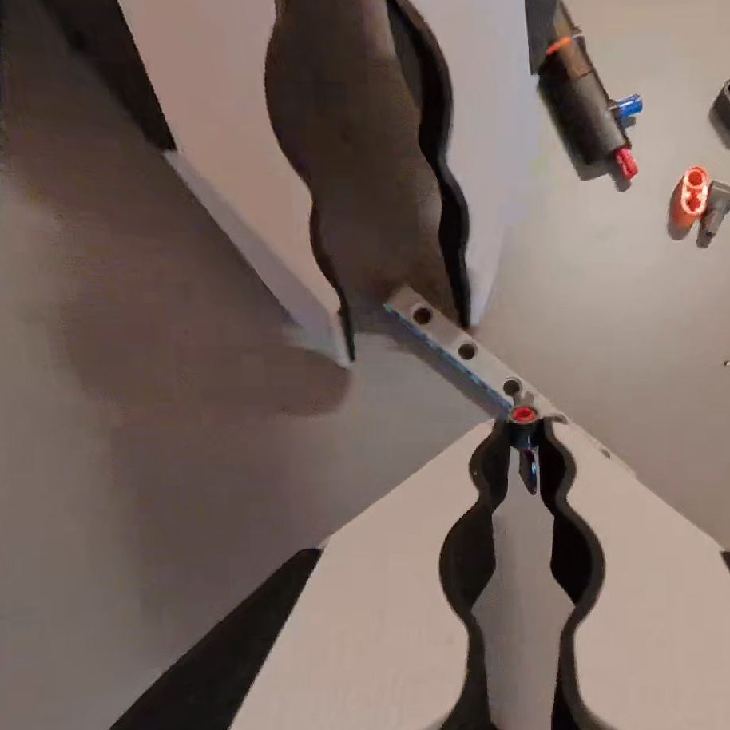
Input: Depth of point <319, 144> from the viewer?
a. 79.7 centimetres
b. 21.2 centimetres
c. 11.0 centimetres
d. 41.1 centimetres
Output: b. 21.2 centimetres
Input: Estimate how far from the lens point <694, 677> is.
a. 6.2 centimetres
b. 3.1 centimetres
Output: a. 6.2 centimetres
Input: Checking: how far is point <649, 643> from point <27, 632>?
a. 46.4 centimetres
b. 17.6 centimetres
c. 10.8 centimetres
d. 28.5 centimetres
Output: b. 17.6 centimetres
